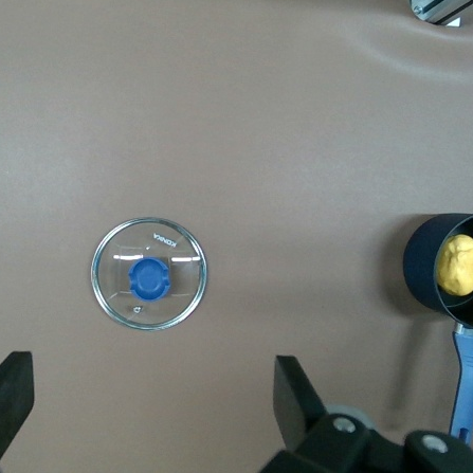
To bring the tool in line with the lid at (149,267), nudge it left.
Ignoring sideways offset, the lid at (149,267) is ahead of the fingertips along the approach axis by 404 mm.
